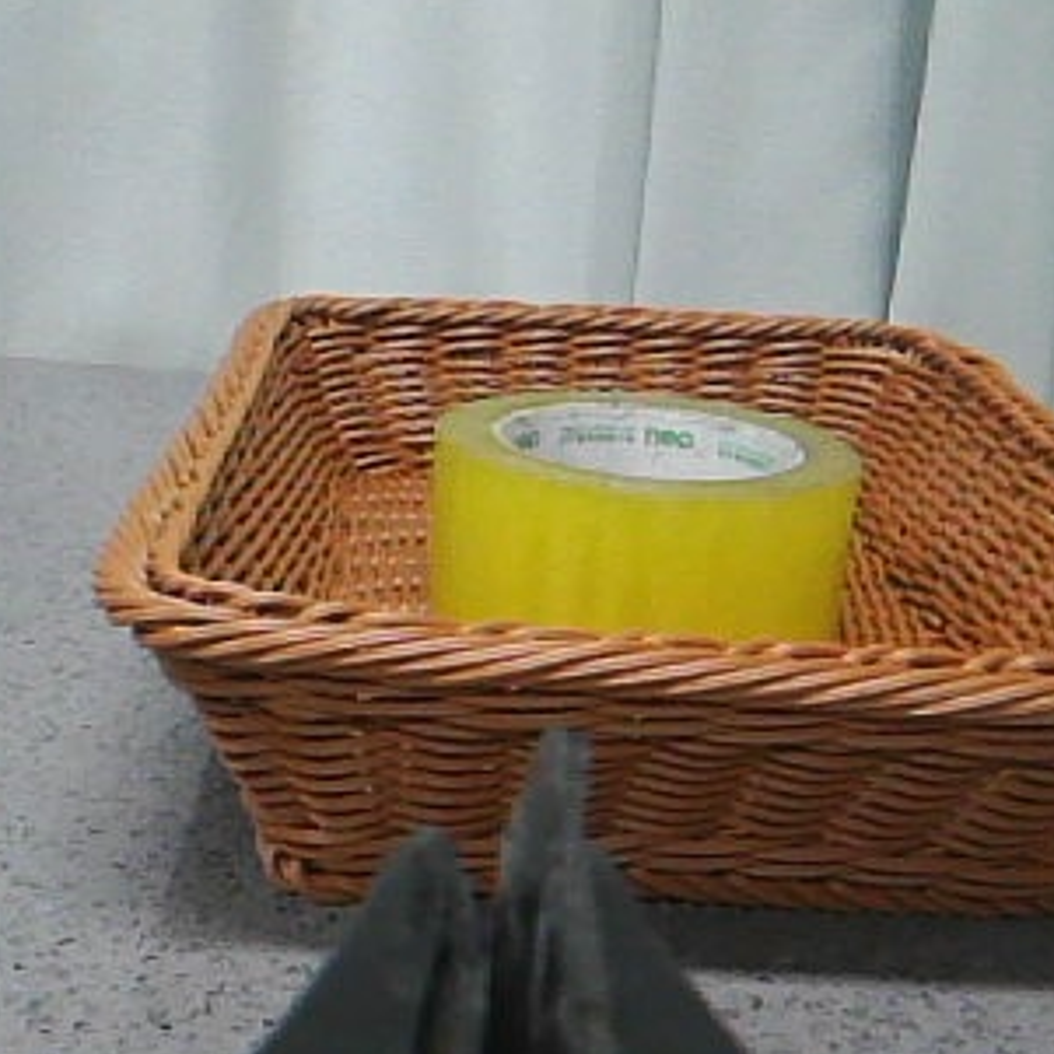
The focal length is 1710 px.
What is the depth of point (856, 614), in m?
0.50
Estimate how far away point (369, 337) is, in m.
0.60
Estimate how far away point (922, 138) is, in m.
0.74
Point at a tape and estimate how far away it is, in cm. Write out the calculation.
Position in the image: (600, 512)
Edge pixels: (435, 501), (847, 526)
Apparent size = √((847 − 435)² + (526 − 501)²) = 413 px
Real size ≈ 10.3 cm
Depth = focal length × real size / apparent size = 1710 × 10.3 / 413 = 42.6 cm
